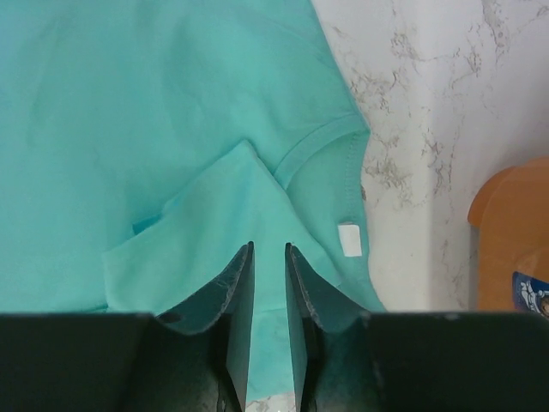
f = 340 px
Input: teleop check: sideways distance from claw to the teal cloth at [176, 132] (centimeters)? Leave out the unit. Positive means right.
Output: -7.0
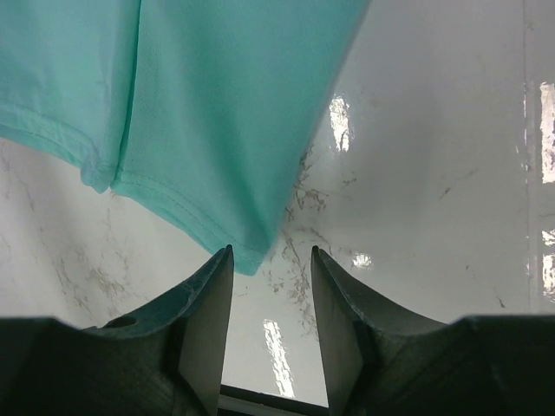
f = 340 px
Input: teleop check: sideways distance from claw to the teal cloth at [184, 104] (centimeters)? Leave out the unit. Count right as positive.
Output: -4.2
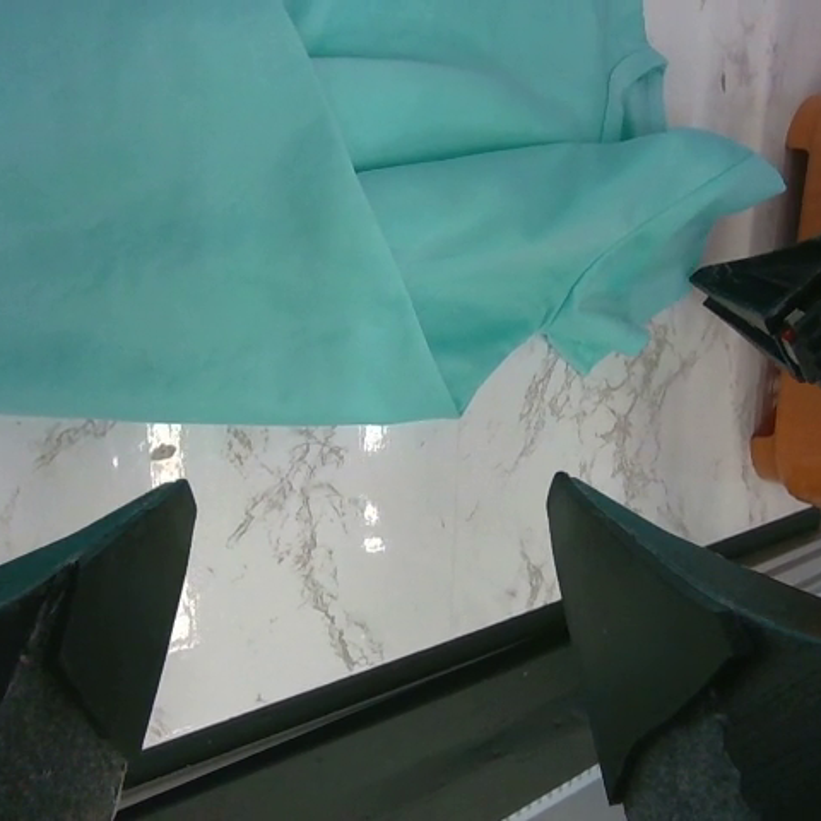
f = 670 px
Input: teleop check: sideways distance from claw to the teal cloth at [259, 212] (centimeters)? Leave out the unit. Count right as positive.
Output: -4.8
